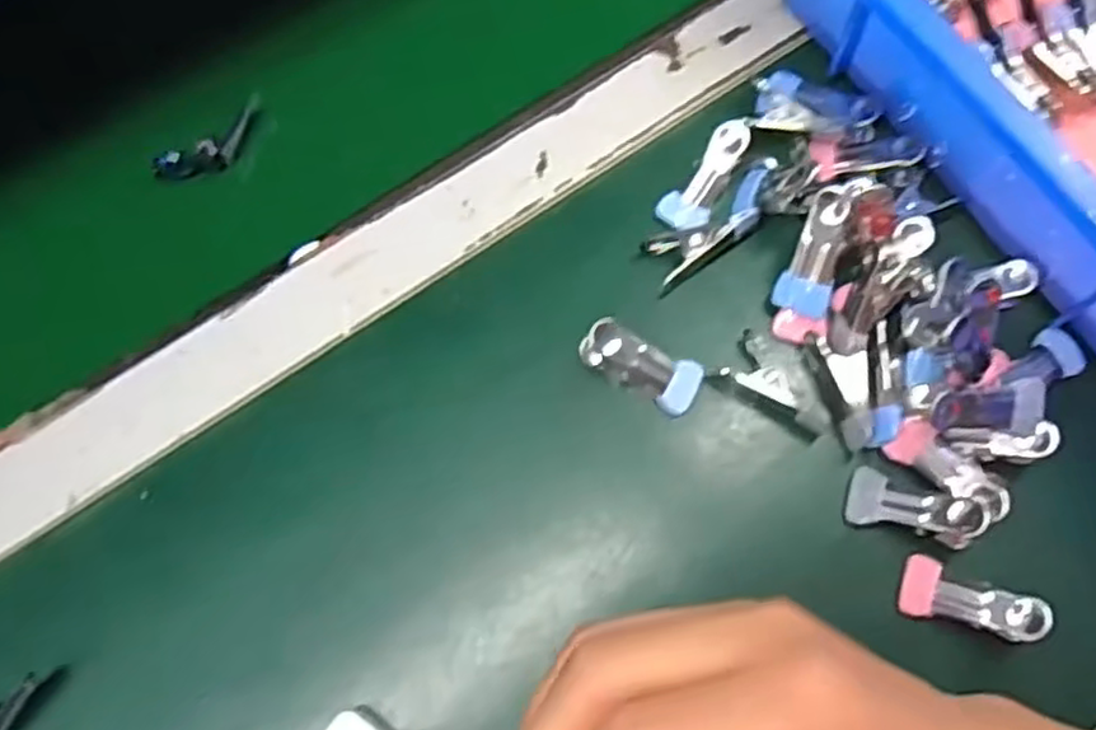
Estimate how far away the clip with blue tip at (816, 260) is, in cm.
35.0
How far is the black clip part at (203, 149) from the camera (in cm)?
38.8
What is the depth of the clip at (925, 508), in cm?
33.7
